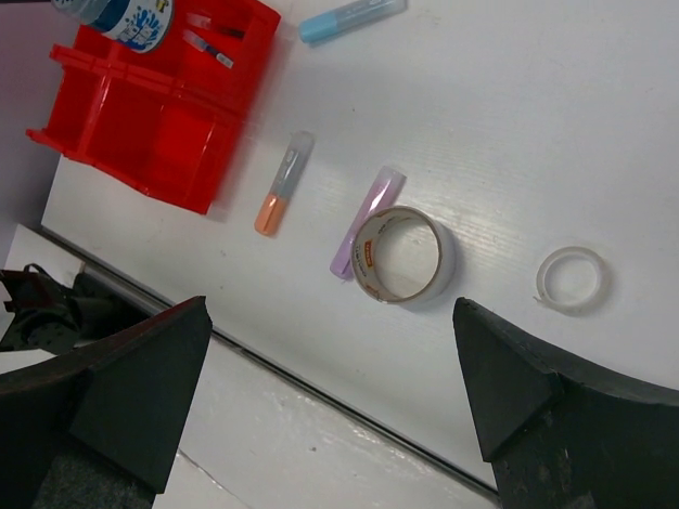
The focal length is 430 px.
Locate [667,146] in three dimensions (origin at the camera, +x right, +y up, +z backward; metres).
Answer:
(0.247, 0.081, -0.312)

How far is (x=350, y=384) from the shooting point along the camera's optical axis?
0.413 meters

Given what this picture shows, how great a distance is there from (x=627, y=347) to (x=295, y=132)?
0.371 metres

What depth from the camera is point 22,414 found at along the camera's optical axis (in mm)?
66

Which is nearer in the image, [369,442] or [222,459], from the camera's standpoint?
[369,442]

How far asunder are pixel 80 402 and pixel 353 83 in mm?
425

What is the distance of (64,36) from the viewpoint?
2.209ft

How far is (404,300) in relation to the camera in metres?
0.354

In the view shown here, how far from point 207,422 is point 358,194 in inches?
12.28

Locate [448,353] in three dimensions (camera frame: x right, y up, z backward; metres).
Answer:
(0.096, -0.087, -0.373)

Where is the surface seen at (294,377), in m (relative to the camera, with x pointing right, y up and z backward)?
(-0.047, -0.129, -0.447)

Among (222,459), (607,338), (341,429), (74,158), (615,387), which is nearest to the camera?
(615,387)

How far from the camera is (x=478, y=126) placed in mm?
380

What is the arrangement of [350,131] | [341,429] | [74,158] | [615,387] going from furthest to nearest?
[74,158]
[350,131]
[341,429]
[615,387]

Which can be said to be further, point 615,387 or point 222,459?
point 222,459

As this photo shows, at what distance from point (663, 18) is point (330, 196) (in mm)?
312

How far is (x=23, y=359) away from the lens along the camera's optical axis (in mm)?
661

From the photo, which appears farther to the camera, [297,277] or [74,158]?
[74,158]

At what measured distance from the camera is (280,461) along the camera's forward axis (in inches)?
17.26

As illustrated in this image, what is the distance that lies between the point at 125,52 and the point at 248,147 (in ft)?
0.633

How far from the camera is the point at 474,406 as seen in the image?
12.4cm

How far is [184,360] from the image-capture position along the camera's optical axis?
0.419ft

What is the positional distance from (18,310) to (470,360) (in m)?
0.489
